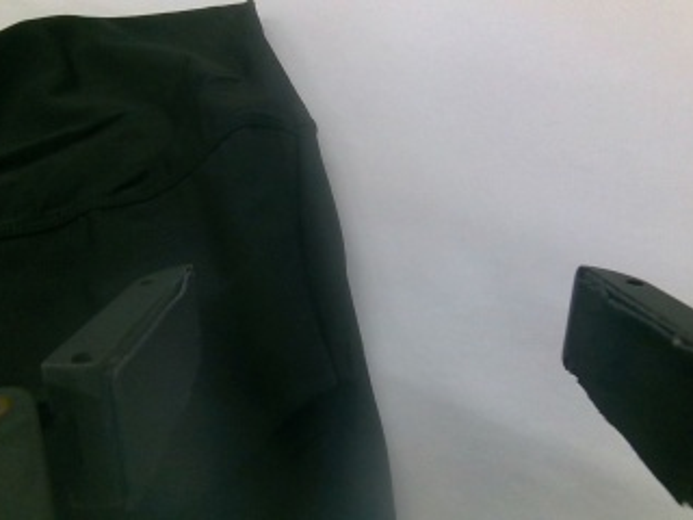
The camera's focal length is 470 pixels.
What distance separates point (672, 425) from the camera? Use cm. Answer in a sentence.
I'd estimate 7 centimeters.

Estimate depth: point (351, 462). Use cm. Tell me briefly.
About 11 centimeters from the camera.

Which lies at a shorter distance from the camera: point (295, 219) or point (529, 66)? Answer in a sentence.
Point (295, 219) is closest.

